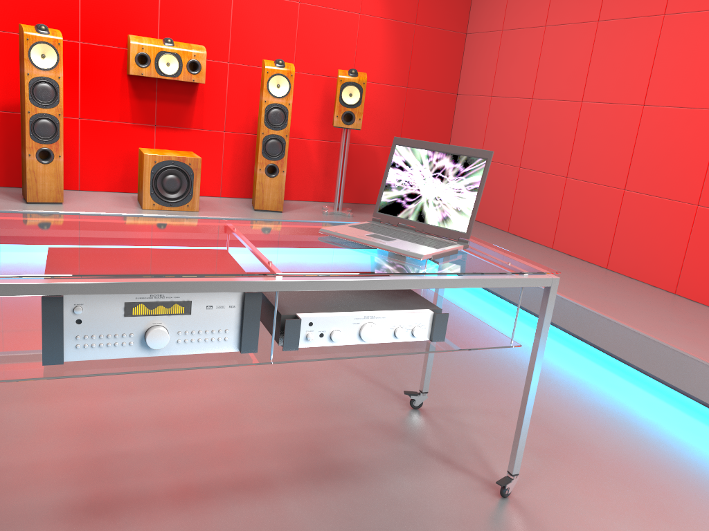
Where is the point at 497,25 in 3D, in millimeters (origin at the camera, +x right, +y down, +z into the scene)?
(1126, -1895, 4837)

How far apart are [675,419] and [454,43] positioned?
12.3 ft

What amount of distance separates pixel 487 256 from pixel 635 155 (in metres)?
2.40

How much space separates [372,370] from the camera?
256 cm

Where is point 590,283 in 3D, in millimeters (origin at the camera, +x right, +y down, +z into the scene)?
(1324, 99, 3439)

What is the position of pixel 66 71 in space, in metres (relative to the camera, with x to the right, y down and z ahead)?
(-1.93, -1.30, 4.11)

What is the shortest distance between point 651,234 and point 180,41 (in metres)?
3.36

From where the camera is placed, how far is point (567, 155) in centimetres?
415

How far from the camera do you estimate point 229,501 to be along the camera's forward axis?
1.64m

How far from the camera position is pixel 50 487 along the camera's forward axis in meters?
1.61

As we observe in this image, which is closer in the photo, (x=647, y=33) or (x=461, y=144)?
(x=647, y=33)

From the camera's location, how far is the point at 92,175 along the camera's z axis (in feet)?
14.3

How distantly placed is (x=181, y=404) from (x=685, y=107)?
9.90ft

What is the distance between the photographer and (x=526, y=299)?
3.34 metres

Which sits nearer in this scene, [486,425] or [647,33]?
[486,425]

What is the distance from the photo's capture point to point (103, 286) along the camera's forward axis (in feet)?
3.85

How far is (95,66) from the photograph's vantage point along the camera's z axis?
417 centimetres

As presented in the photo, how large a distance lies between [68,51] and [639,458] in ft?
13.3

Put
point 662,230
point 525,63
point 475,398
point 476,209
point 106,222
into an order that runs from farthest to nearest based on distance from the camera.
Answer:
point 525,63 → point 662,230 → point 475,398 → point 476,209 → point 106,222

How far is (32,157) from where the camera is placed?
12.1 ft

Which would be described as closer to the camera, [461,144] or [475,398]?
[475,398]

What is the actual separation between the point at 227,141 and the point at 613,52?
2.73m

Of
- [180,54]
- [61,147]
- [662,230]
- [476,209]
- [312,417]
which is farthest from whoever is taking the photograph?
[180,54]
